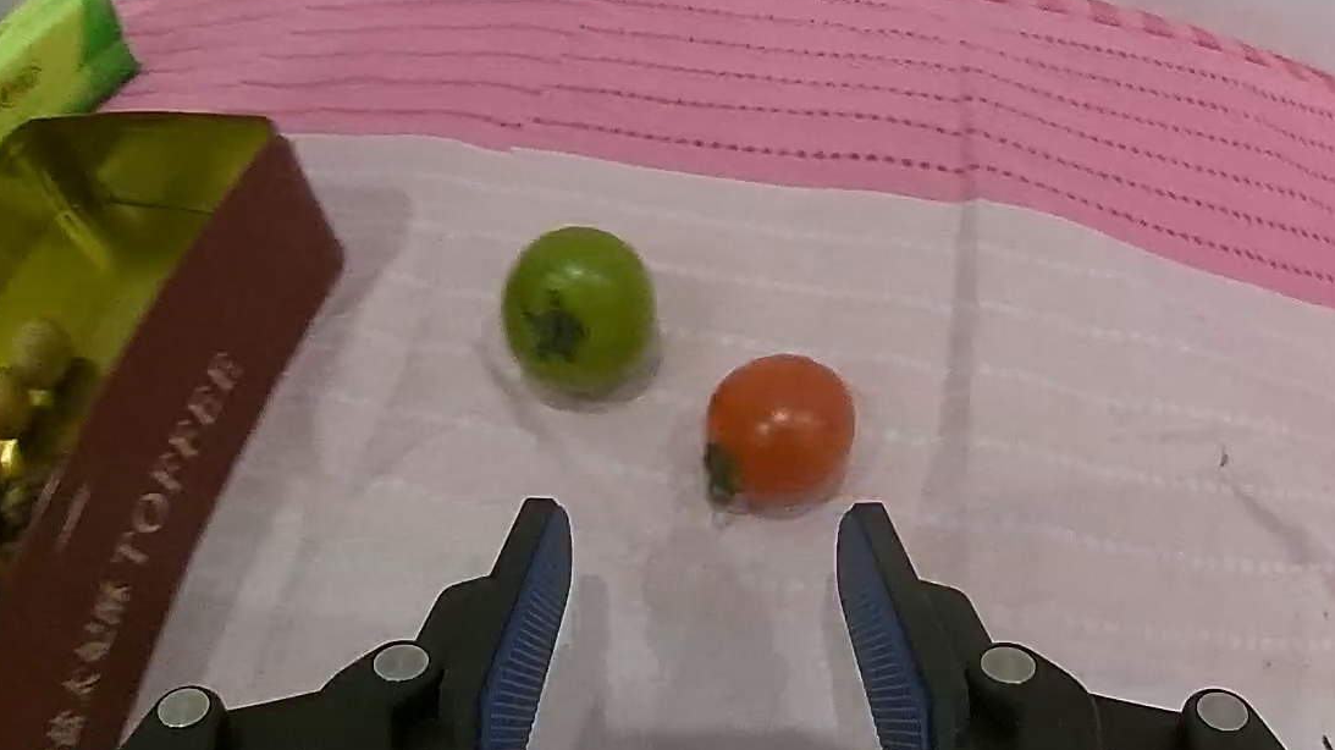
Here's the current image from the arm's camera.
- If you subtract the horizontal image position of the red tomato @ (781, 414) from that of the green fruit @ (577, 304), measured from the left edge, is the result positive?
= no
- Which side of the green fruit @ (577, 304) is the red tomato @ (781, 414) on, left or right?
= right
